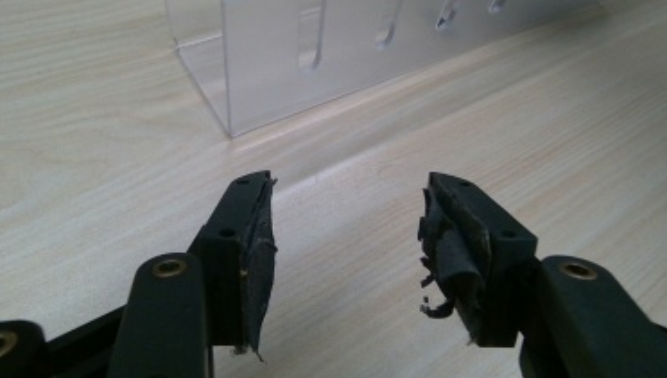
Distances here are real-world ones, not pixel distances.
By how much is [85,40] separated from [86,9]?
0.083 ft

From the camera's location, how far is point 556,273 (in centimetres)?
6.9

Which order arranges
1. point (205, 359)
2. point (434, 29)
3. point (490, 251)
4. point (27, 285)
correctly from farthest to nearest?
point (434, 29), point (27, 285), point (490, 251), point (205, 359)

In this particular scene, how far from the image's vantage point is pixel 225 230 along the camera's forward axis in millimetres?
76

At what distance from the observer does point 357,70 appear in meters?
0.181

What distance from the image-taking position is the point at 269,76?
0.491ft

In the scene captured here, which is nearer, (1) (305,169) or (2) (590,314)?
(2) (590,314)

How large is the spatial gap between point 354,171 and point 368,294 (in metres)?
0.056

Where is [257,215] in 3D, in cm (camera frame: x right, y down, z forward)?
(-1.7, 0.6, 8.7)

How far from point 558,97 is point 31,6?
29.4 cm

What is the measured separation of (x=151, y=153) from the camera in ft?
0.527

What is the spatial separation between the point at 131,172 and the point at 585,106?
0.802 feet

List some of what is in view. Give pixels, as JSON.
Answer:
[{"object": "clear plastic rack", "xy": [314, 42]}]

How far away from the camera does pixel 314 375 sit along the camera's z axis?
0.129 metres

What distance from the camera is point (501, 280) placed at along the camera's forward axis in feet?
0.250

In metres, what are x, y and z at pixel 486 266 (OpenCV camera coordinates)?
(0.030, 0.015, 0.077)

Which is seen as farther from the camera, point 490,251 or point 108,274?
point 108,274

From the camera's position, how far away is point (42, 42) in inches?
7.14
